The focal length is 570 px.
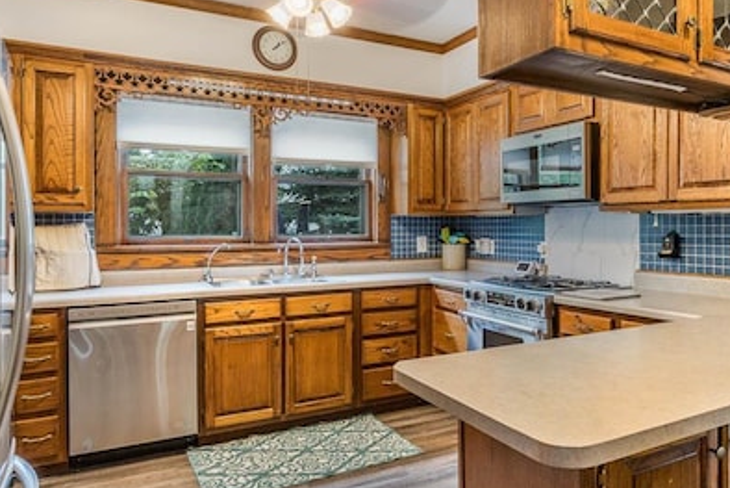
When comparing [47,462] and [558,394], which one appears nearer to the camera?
[558,394]

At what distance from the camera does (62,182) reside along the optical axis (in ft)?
11.9

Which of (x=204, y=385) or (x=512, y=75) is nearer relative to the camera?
(x=512, y=75)

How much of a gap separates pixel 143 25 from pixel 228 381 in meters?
2.33

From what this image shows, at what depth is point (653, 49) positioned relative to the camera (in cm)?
139

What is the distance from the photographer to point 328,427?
3.81 metres

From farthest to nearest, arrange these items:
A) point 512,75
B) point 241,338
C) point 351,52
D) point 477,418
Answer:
point 351,52 > point 241,338 > point 512,75 > point 477,418

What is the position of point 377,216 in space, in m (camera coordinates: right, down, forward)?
(0.12, -0.23, 4.69)

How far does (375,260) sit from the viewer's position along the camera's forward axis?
4684mm

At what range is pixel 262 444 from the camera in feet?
11.8

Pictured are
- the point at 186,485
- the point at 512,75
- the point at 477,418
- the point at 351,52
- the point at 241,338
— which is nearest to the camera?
the point at 477,418

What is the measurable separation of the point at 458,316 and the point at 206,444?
5.72 ft

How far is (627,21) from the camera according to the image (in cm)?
137

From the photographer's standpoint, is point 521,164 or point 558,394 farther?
point 521,164

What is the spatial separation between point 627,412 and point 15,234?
1492 mm

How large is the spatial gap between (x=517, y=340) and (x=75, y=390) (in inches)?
96.0

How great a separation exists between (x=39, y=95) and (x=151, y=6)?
88 cm

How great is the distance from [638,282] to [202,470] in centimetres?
264

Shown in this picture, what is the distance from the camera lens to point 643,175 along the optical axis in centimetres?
273

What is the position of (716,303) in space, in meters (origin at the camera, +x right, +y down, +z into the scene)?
(1.67, 0.29, 2.48)

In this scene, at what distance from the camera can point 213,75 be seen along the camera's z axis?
403 centimetres

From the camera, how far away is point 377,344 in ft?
13.3

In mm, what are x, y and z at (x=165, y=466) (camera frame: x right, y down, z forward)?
(-1067, 1220, 3367)
